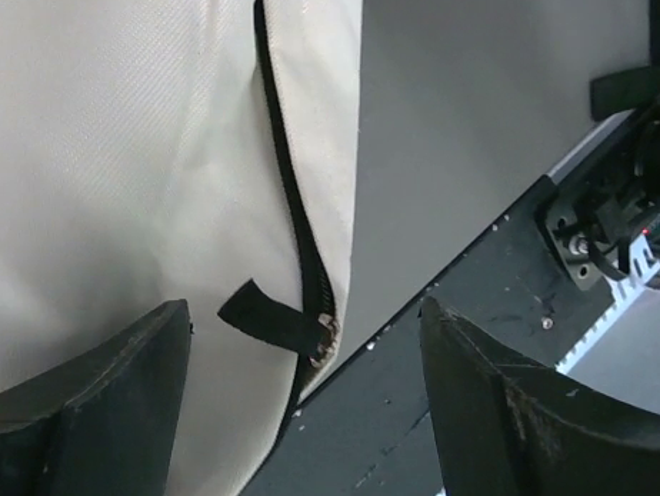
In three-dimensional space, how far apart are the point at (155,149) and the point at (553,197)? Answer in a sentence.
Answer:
The real-world distance between the point at (155,149) and the point at (553,197) is approximately 0.27 metres.
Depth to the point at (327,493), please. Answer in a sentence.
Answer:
The z-distance from the camera to the point at (327,493) is 0.32 metres.
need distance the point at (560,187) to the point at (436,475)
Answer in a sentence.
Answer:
distance from the point at (560,187) to the point at (436,475) is roughly 0.19 metres
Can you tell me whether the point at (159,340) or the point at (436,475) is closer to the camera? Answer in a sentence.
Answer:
Out of the point at (159,340) and the point at (436,475), closest to the camera is the point at (159,340).
